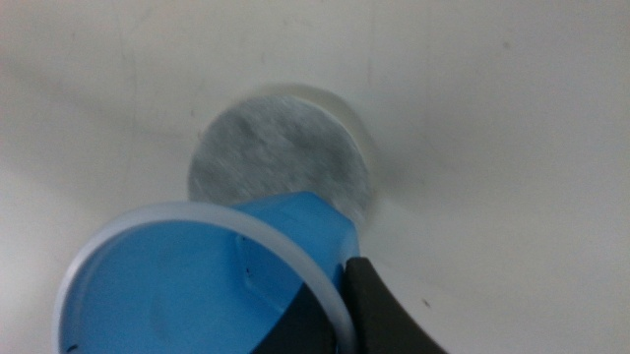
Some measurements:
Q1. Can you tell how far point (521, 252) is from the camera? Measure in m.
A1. roughly 0.187 metres

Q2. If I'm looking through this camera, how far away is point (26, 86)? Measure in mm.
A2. roughly 223 millimetres

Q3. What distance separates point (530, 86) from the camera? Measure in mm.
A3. roughly 180 millimetres

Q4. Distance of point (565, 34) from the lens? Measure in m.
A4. roughly 0.176 metres

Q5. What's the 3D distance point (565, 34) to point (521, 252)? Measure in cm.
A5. roughly 8.9 centimetres

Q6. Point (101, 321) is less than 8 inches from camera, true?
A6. yep

